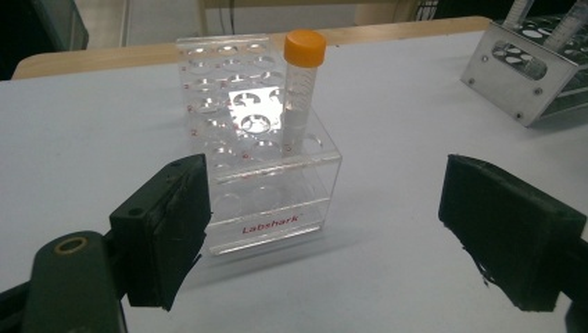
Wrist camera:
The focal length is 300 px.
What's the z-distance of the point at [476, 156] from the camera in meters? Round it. 0.28 metres.
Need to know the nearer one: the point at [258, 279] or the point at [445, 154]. The point at [258, 279].
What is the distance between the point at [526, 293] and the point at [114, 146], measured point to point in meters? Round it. 0.28 metres.
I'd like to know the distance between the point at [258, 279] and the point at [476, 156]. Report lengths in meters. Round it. 0.23 metres.
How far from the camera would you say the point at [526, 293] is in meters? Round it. 0.07 metres.
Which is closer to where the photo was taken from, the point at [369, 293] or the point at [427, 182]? The point at [369, 293].
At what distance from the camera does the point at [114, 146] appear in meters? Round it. 0.26 metres.
